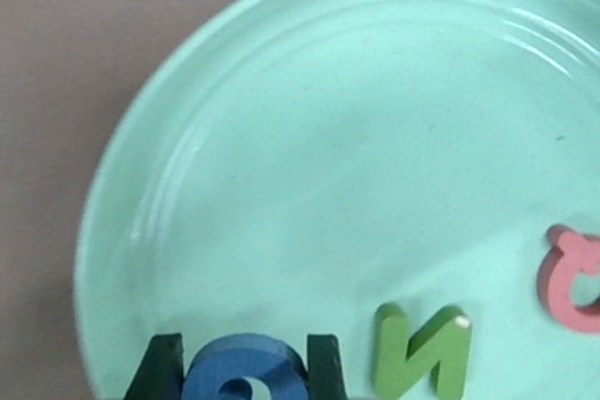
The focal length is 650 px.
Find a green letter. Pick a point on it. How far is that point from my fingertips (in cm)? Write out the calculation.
Where the fingertips would meet: pixel (242, 369), depth ≈ 16.4 cm
Green letter: pixel (439, 349), depth ≈ 20.8 cm
Forward = object depth - fingertip depth = 20.8 - 16.4 = 4.4 cm
Right of the fingertips ≈ 6.1 cm
Down from the fingertips ≈ 1.0 cm
Total distance = sqrt(forward^2 + right^2 + down^2) = sqrt(4.4^2 + 6.1^2 + 1.0^2) = 7.6 cm
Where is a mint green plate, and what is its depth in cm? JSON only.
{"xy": [372, 135], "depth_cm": 20.0}
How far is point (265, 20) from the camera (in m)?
0.180
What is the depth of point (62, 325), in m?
0.212
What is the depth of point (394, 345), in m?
0.207
